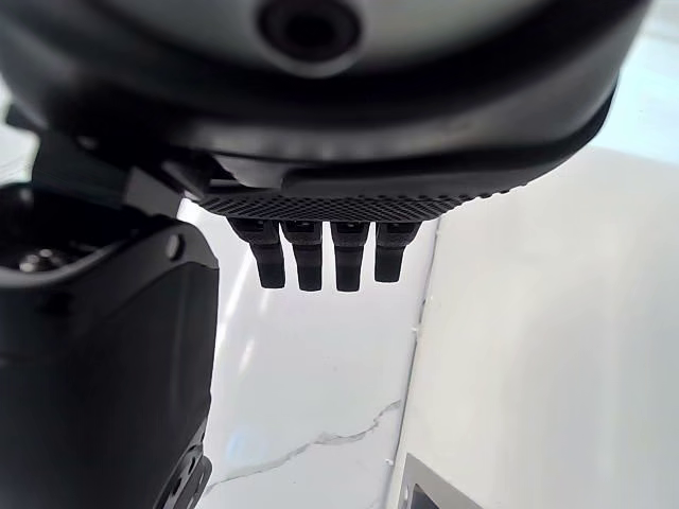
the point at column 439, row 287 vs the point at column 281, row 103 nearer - The point at column 281, row 103.
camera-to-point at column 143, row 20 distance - 3.8 cm.
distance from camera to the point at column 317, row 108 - 4.9 cm.
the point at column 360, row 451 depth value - 54.3 cm.
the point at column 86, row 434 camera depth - 5.3 cm.
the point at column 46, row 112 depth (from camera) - 4.9 cm.
